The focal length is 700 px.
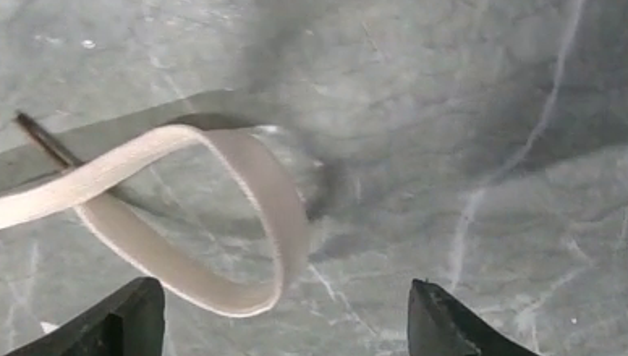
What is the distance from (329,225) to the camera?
179 mm

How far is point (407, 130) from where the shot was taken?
15.0cm

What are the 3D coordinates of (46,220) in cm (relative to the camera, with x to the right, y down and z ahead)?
(-7.8, 1.3, 20.3)

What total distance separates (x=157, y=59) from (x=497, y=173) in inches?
3.04

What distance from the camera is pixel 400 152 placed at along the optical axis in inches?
6.11

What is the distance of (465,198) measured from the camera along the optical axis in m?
0.16

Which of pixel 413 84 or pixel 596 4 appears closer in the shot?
pixel 596 4

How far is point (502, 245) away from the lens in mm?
171

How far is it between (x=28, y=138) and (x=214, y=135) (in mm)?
53

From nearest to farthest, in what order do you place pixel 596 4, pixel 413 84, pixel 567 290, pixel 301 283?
pixel 596 4, pixel 413 84, pixel 567 290, pixel 301 283

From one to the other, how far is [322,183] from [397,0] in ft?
0.17

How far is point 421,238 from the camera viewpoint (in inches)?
6.88

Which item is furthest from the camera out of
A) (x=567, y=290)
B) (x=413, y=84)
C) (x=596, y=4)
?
(x=567, y=290)

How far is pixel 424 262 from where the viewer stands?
18.2 cm

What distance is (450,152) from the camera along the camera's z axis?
15.2 cm

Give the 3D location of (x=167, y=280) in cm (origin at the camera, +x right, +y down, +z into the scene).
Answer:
(-4.1, 2.9, 19.4)

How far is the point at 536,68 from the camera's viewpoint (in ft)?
0.44

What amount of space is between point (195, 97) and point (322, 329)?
0.09 meters

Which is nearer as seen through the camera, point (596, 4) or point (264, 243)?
point (596, 4)

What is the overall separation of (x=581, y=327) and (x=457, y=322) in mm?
90

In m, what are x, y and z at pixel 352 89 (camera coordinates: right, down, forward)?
(0.008, -0.018, 0.145)

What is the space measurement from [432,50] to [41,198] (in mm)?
114
